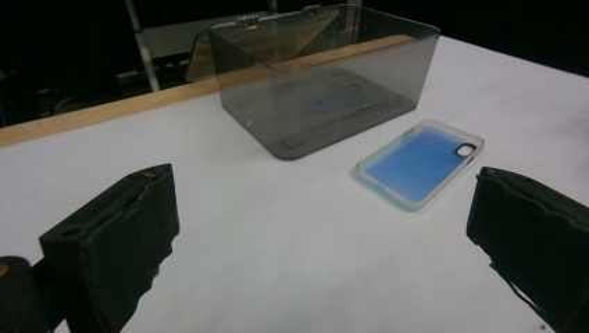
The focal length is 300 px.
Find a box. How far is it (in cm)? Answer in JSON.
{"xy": [321, 67], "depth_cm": 26.5}
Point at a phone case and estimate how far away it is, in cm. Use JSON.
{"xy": [410, 169], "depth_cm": 30.7}
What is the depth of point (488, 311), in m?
0.197
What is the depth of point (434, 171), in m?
0.305
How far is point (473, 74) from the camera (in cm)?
49.8
